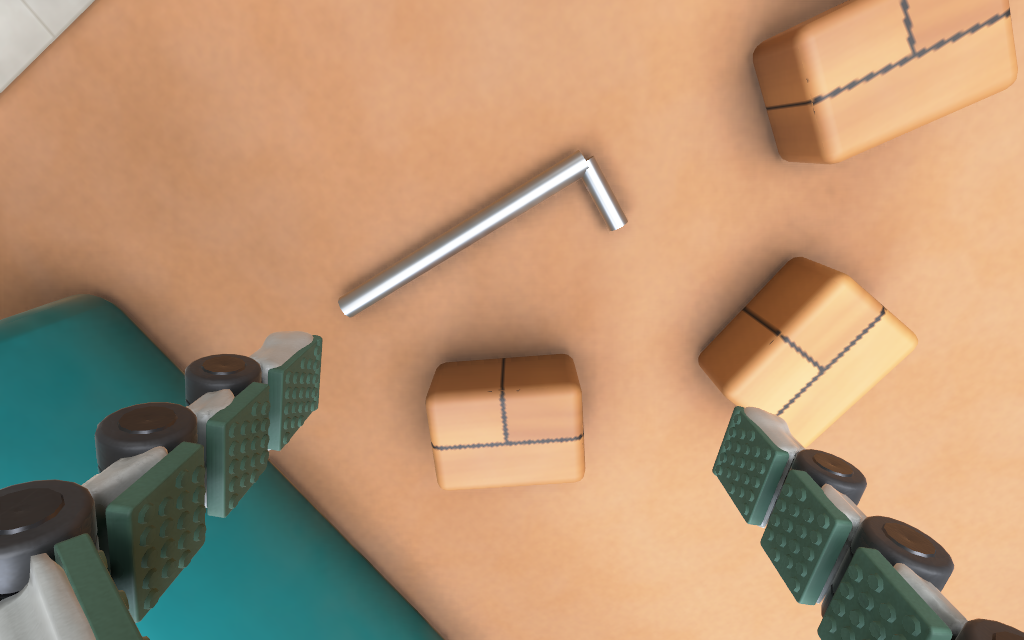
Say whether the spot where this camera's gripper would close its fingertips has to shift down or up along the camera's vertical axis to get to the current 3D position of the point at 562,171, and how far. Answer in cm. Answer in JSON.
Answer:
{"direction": "up", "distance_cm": 9.3}

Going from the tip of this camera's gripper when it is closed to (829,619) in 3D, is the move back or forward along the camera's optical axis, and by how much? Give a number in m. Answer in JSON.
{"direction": "back", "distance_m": 0.049}

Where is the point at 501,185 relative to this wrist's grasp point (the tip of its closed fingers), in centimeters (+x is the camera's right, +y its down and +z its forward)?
(-0.9, -9.0, 10.4)

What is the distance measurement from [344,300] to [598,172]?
0.458 feet

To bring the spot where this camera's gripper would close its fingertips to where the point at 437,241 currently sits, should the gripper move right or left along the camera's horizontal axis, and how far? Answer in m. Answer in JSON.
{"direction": "left", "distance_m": 0.040}

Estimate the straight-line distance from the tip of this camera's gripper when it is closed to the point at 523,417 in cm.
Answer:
9.7

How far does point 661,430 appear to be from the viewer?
0.967ft

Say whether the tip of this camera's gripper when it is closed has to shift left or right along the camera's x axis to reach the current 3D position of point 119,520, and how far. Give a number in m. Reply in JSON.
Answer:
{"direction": "left", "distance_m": 0.060}

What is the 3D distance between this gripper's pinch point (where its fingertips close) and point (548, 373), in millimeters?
106

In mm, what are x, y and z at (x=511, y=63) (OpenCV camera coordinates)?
(0, -117, 234)

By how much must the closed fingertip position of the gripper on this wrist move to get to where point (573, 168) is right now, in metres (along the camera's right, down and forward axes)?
(0.024, -0.094, 0.090)

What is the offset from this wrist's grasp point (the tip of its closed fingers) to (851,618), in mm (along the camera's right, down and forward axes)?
(58, 30, -54)

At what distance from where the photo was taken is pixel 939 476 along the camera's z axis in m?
0.303

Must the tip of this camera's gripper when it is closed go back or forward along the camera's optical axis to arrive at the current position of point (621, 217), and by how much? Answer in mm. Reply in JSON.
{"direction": "forward", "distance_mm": 98}

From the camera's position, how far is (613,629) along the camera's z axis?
13.53 inches

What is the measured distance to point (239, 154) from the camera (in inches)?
9.76

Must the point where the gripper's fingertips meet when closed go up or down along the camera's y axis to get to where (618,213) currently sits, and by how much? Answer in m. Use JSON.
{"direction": "up", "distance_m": 0.075}

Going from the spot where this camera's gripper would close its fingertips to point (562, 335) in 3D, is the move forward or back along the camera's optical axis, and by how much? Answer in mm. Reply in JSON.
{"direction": "forward", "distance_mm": 129}
